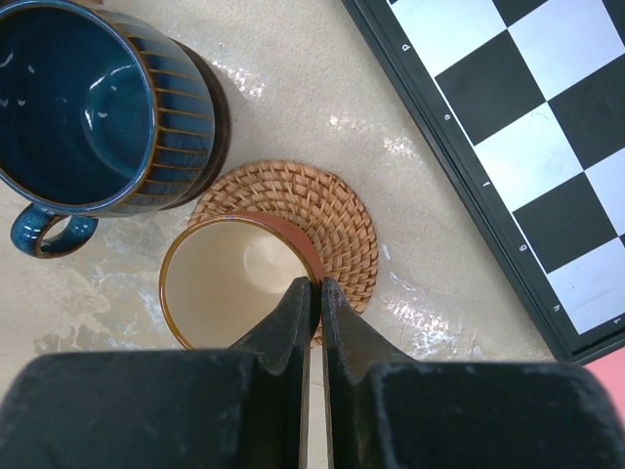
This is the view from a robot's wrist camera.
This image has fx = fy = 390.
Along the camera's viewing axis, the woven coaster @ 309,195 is 19.7 centimetres out.
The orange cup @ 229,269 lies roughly 4.5 centimetres from the fingertips.
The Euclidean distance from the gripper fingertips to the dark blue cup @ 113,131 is 13.7 centimetres.
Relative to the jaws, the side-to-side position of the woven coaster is 0.4 centimetres left.
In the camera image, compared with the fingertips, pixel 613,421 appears lower.
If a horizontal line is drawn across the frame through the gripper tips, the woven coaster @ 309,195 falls above it.
